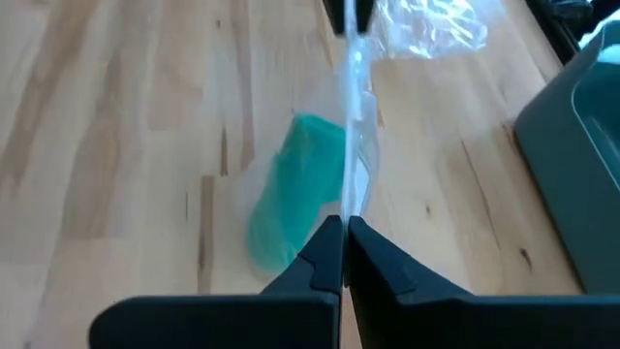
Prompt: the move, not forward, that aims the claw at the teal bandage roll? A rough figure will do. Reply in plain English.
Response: Roughly 4cm to the left and 7cm down.

